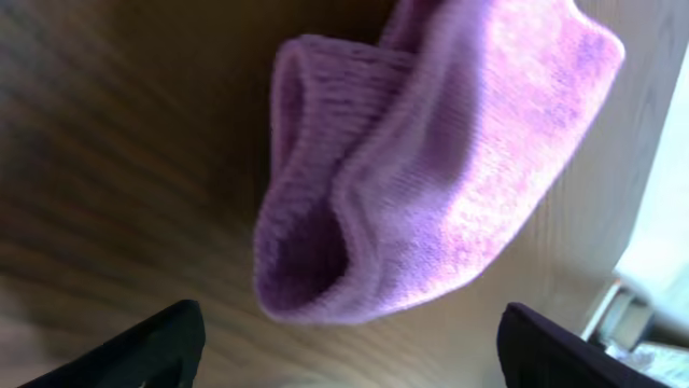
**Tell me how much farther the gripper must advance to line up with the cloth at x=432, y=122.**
That'd be 4 cm.

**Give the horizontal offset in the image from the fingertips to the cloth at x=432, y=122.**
Around 3 cm to the right.

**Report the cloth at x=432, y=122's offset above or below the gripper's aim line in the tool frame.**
I'd say 4 cm up.

